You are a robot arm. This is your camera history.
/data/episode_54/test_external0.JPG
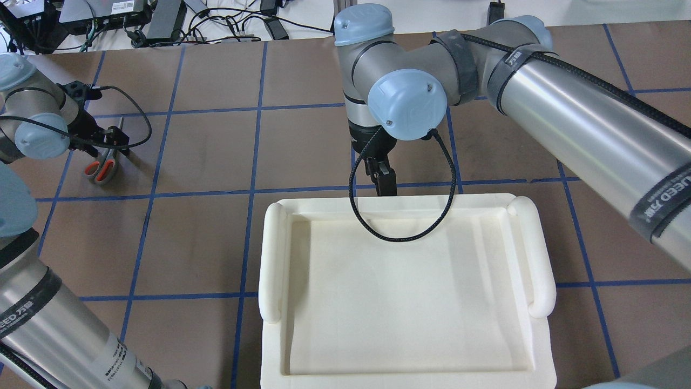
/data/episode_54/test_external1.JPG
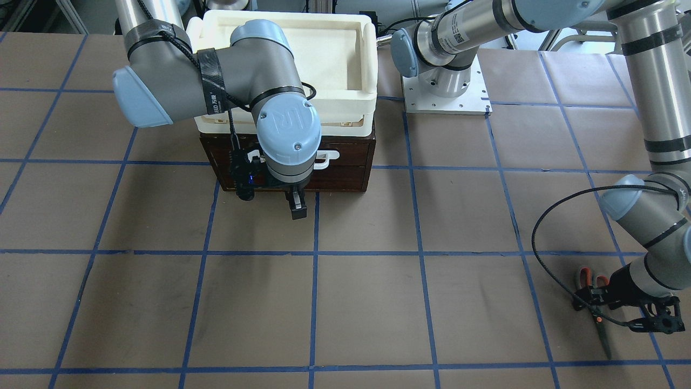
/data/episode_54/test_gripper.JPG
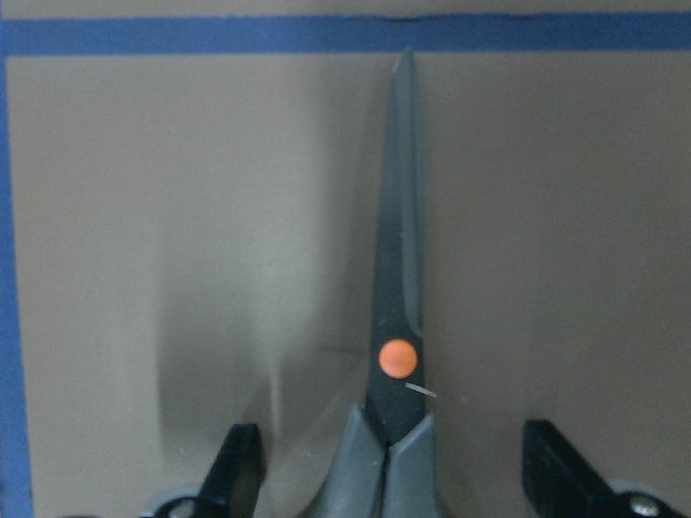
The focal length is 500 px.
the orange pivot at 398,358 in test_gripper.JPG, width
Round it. 0.01 m.
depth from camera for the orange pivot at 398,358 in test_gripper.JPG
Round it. 0.14 m.
